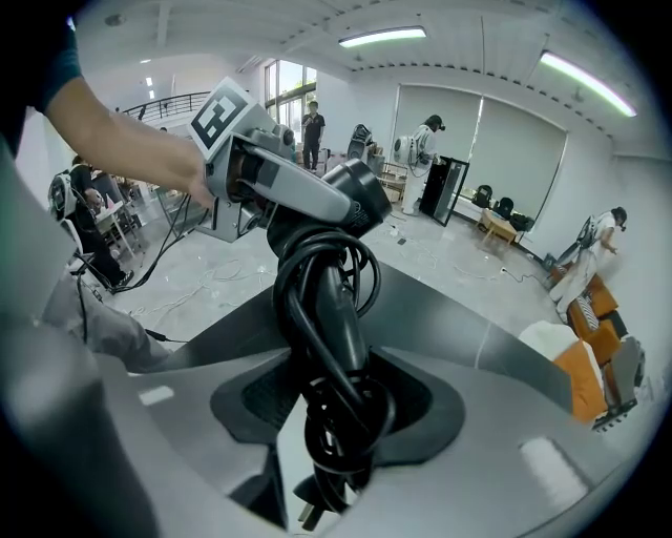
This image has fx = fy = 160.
Input: Of the point at (433, 140) and the point at (422, 203), which lies nearer to the camera?
Output: the point at (433, 140)
Input: How far from the camera would you say the point at (438, 248) is?
Output: roughly 1.86m
Input: The point at (431, 266) — depth?
Output: roughly 1.57m
Input: Can you measure the point at (438, 248) to the point at (432, 232)?
Output: roughly 0.47m
Input: How far is the point at (423, 180) from me, looking through this camera?
Output: roughly 2.40m
Input: Check if the point at (432, 232) is closer to camera than the point at (342, 156). Answer yes or no.
Output: yes
Input: What is the Euclidean distance between the point at (433, 140) and the point at (423, 180)?
Output: roughly 0.70m
Input: Taking depth into account, what's the distance between the point at (431, 266) and the point at (342, 156)?
Output: roughly 3.79m
